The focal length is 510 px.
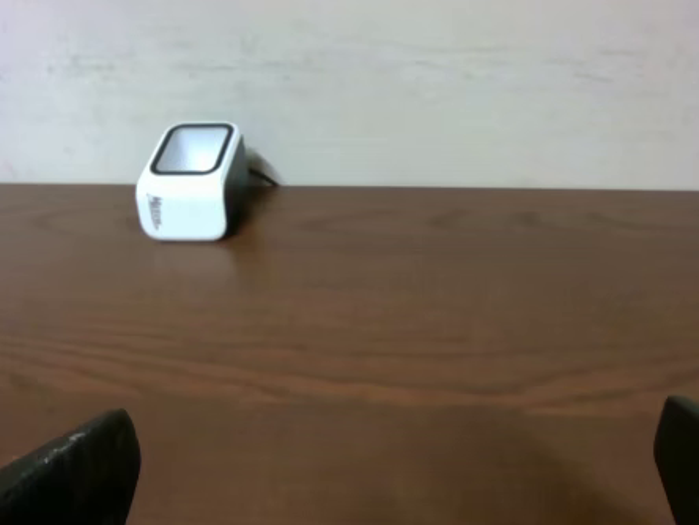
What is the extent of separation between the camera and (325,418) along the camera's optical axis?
12.36 inches

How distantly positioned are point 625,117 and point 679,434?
54.5cm

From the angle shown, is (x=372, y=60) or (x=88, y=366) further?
(x=372, y=60)

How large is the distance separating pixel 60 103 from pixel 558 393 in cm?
62.7

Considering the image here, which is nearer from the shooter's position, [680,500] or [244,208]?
[680,500]

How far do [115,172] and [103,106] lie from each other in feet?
0.270

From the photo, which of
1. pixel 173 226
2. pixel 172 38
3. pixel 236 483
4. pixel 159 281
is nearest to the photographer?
pixel 236 483

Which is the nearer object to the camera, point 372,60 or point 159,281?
point 159,281

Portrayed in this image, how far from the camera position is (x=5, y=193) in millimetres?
665

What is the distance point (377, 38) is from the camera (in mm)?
534

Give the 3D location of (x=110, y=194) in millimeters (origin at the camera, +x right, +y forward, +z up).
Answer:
(-288, 640, 82)

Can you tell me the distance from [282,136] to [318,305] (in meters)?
0.268

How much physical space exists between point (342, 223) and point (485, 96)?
8.20 inches

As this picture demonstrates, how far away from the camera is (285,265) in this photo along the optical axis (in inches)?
18.59

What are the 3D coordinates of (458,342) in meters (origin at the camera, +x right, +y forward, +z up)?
(0.079, 0.363, -0.058)

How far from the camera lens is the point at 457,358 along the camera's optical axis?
34.9 cm

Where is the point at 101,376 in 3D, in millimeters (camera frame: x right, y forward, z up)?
(-170, 363, -78)

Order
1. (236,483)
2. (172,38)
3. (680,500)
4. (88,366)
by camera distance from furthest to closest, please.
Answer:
(172,38) > (88,366) > (236,483) > (680,500)

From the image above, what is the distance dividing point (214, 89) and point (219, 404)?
0.389 meters

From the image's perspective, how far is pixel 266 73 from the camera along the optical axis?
0.570 meters

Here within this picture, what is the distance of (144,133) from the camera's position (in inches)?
24.71

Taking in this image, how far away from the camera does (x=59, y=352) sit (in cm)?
38.9

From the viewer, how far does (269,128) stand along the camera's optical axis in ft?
1.973
